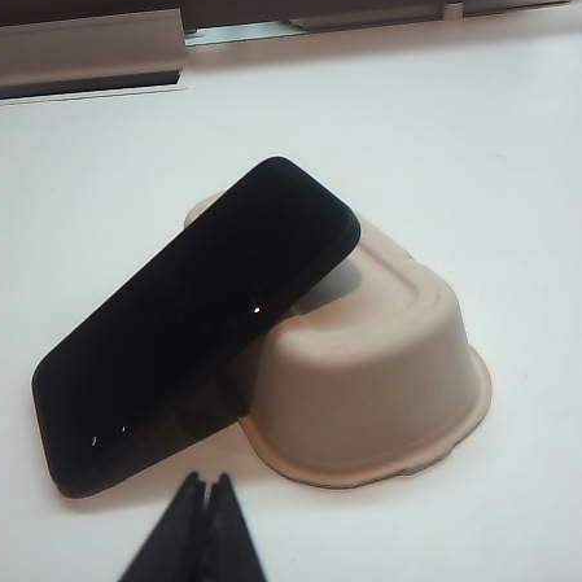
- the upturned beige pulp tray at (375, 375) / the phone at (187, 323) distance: 80 mm
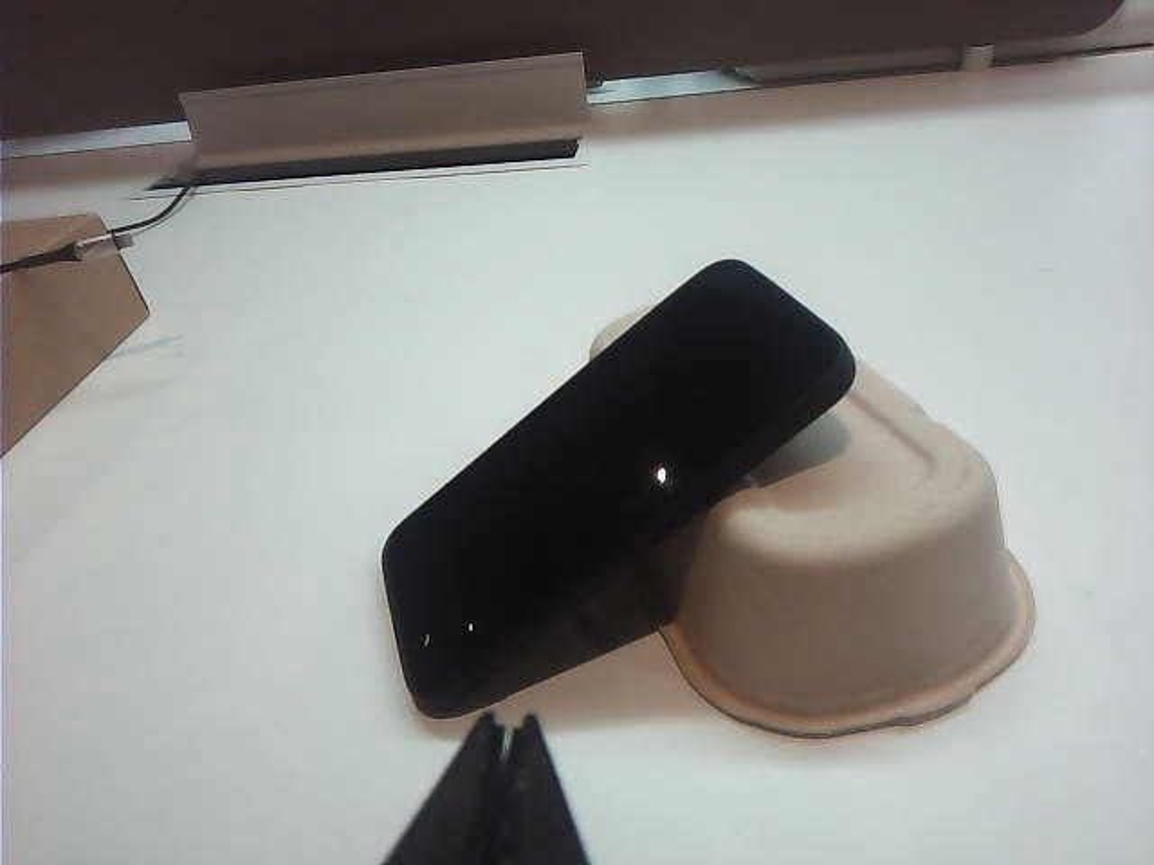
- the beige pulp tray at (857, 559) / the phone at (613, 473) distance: 74 mm
